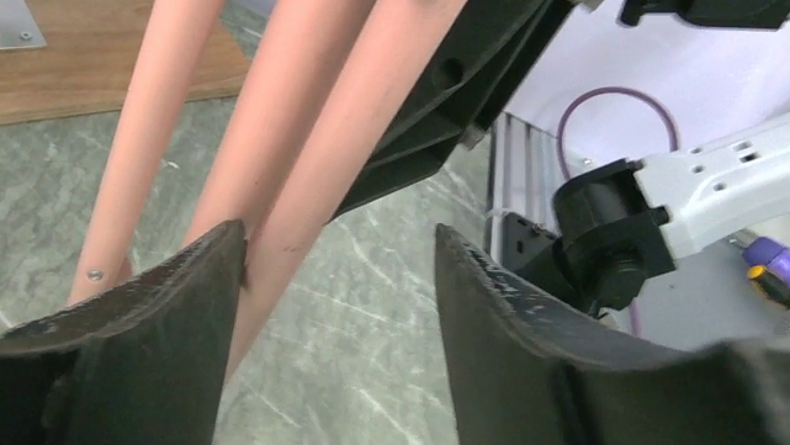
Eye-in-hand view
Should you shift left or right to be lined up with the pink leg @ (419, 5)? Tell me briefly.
The pink leg @ (419, 5)? right.
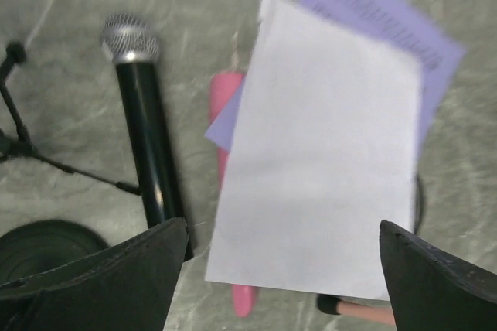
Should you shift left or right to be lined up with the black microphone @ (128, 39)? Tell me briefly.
The black microphone @ (128, 39)? left.
